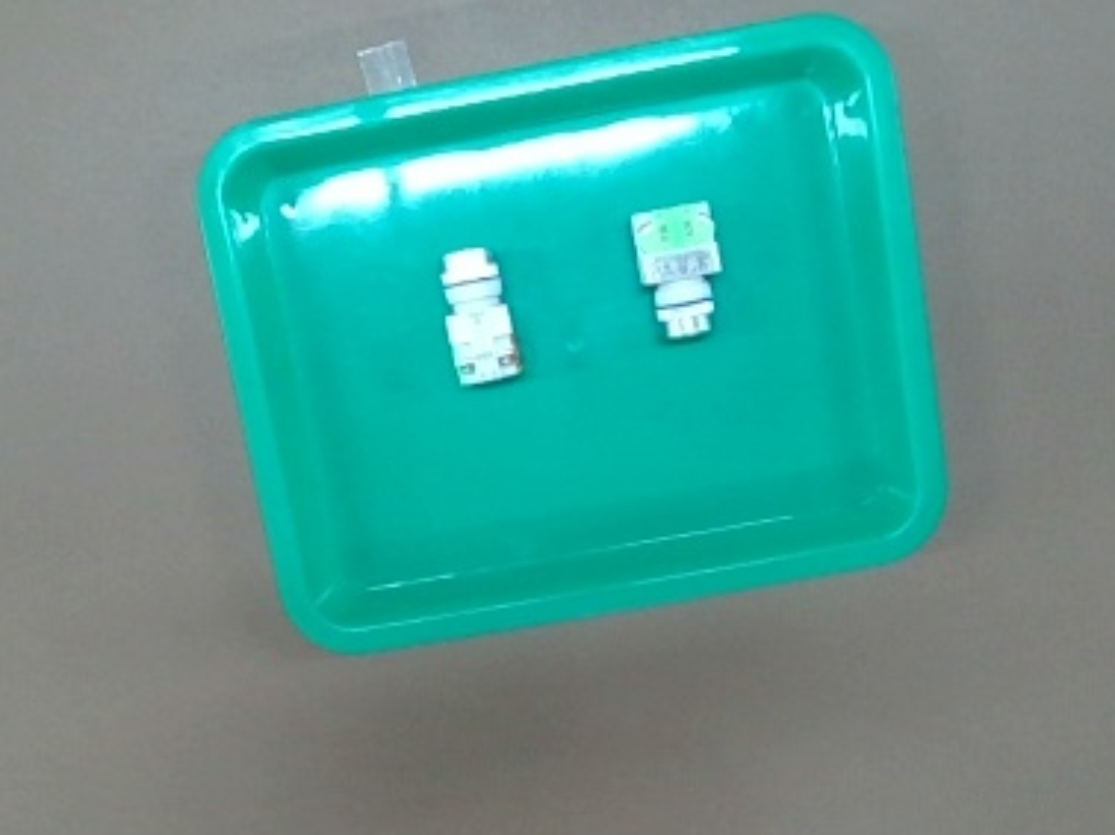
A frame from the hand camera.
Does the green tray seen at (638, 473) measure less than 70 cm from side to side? yes
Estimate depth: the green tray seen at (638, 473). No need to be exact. 58 cm
